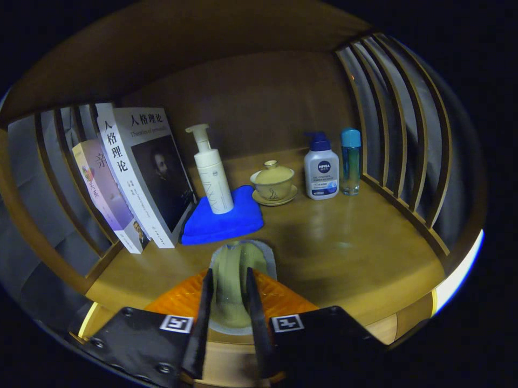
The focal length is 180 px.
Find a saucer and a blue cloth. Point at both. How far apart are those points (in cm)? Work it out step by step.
Saucer: at (258, 198), depth ≈ 32.7 cm
Blue cloth: at (210, 227), depth ≈ 27.1 cm
Gap across the image ≈ 9.7 cm
Depth gap = 32.7 − 27.1 = 5.6 cm
Total distance = √(gap across the image² + depth gap²) = √(9.7² + 5.6²) = 11.2 cm
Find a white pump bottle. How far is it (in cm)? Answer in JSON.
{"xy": [208, 159], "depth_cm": 27.4}
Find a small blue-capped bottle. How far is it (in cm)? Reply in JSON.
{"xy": [349, 133], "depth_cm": 22.2}
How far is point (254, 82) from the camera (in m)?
0.275
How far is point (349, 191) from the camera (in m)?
0.282
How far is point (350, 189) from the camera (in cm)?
28.0
